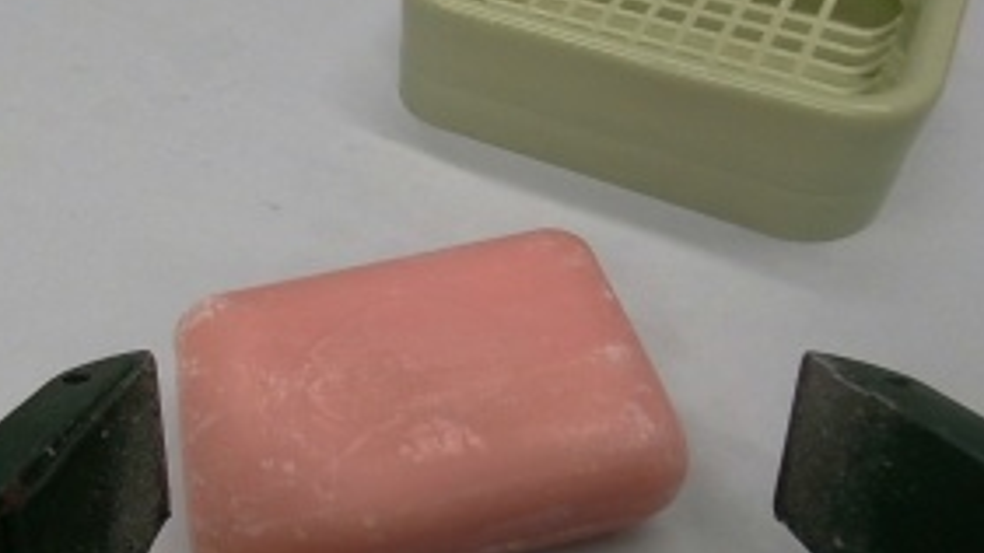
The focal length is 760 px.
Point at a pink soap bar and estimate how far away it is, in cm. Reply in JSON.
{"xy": [432, 428], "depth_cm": 11.4}
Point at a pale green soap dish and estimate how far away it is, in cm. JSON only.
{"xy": [712, 75], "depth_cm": 15.4}
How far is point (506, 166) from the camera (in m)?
0.189
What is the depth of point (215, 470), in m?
0.113
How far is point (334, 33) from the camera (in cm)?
22.5
